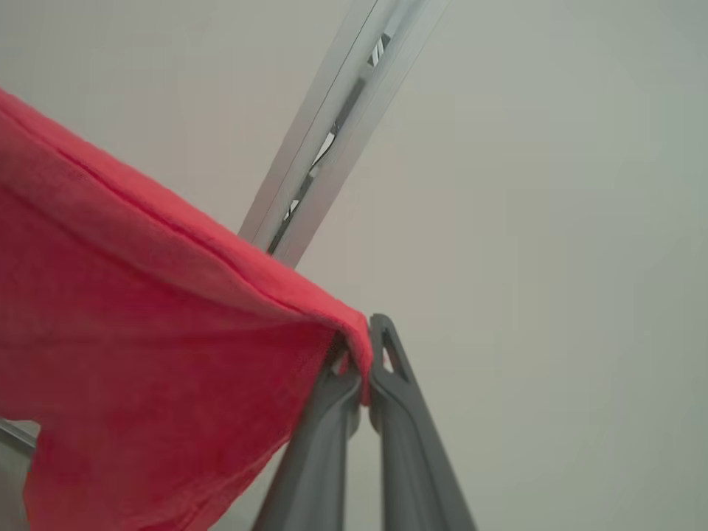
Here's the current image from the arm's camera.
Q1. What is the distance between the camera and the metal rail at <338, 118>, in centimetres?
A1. 39 centimetres

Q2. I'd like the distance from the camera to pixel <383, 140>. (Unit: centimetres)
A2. 40 centimetres

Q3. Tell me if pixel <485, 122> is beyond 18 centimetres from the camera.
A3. yep

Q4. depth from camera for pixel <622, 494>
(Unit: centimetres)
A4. 38 centimetres

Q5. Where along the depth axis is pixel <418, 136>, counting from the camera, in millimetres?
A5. 387 millimetres

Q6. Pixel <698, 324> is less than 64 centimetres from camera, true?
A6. yep

